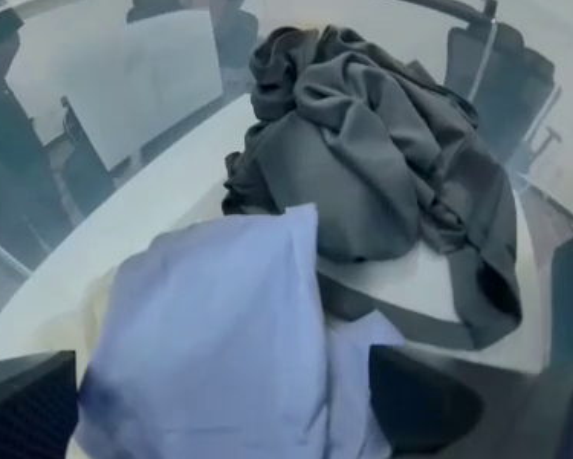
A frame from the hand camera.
(1) What's the camera depth reading for the grey garment seen at column 376, row 152?
Solution: 8.2 inches
(2) Q: distance between pixel column 364, row 60 and the grey garment seen at column 376, row 152?
Solution: 4.8 inches
(3) I want to know how far pixel column 364, row 60 is from the camera.
Solution: 9.2 inches
(4) What's the distance to pixel column 289, row 94 from the camera position?
Solution: 10.0 inches
(5) What's nearer the camera in this picture, pixel column 263, row 118 or pixel column 339, row 84?
Solution: Pixel column 339, row 84
